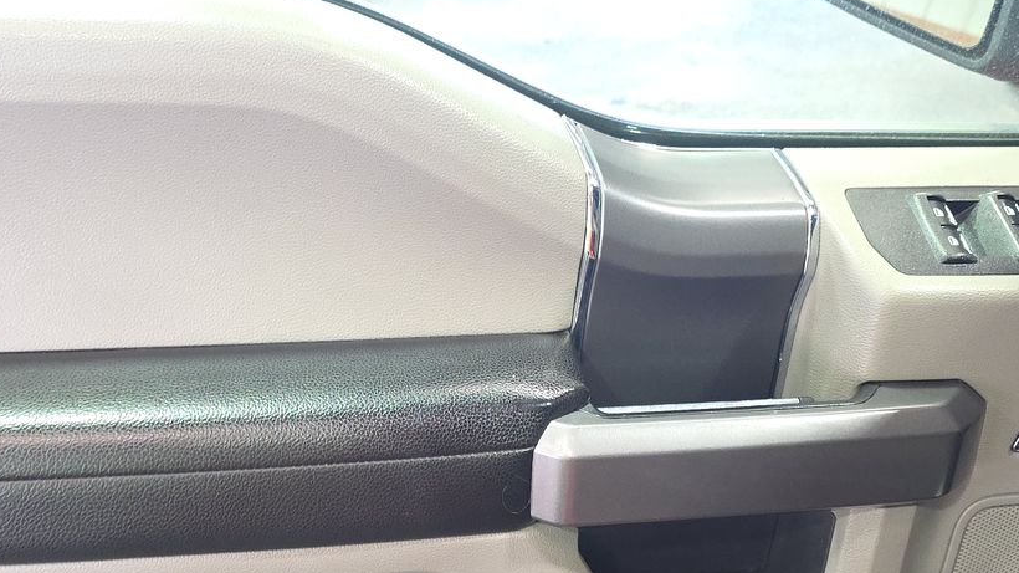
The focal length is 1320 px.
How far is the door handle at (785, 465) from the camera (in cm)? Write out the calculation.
Opposite edges: (530, 468), (968, 436)
Physical size: about 24.3 cm
Size in the image = sqrt((968 - 530)^2 + (468 - 436)^2) = 439 px
Depth = focal length * physical size / size in the image = 1320 * 24.3 / 439 = 73.1 cm
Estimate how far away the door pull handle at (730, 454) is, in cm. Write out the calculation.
Opposite edges: (531, 462), (973, 430)
Physical size: about 24.6 cm
Size in the image = sqrt((973 - 531)^2 + (462 - 430)^2) = 443 px
Depth = focal length * physical size / size in the image = 1320 * 24.6 / 443 = 73.3 cm
